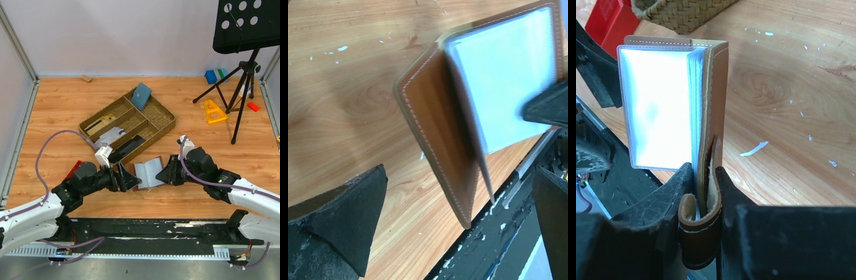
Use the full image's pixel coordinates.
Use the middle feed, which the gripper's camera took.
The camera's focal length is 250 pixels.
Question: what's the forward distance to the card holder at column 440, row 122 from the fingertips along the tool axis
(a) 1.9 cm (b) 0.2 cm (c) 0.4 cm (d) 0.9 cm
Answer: (a) 1.9 cm

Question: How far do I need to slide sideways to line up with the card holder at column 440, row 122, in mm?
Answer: 11 mm left

